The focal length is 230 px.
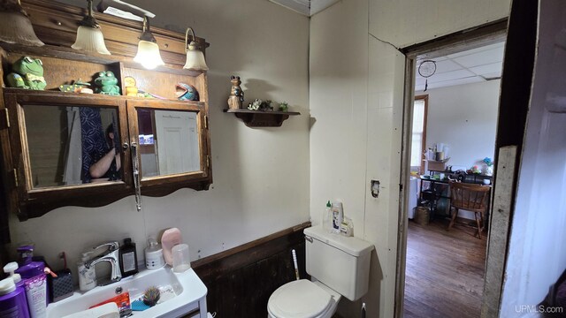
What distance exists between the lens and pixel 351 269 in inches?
58.8

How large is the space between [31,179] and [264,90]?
4.15ft

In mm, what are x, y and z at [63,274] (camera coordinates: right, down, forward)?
(-948, 498, 1014)

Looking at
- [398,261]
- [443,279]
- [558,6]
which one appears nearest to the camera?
[558,6]

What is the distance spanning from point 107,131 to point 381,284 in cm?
178

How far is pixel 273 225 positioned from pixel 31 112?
1.44 meters

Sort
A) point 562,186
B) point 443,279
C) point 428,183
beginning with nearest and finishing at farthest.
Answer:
point 562,186 → point 443,279 → point 428,183

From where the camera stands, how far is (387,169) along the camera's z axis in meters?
1.44

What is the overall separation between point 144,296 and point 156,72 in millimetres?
1104

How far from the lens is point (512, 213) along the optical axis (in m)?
0.54

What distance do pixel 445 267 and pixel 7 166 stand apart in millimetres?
3473

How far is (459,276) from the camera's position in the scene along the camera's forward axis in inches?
95.1

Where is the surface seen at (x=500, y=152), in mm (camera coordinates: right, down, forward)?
(511, -16, 553)

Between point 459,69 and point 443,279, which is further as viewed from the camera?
point 459,69

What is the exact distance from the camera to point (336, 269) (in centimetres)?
158

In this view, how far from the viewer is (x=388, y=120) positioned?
1.42 meters

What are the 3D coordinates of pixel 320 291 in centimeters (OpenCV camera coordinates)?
(25, 90, 159)

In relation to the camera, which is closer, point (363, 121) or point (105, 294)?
point (105, 294)

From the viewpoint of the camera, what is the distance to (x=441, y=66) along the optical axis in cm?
288

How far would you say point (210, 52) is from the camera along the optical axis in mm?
1407

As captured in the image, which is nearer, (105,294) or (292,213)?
(105,294)

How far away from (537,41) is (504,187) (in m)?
0.32

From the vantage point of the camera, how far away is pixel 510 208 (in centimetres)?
54
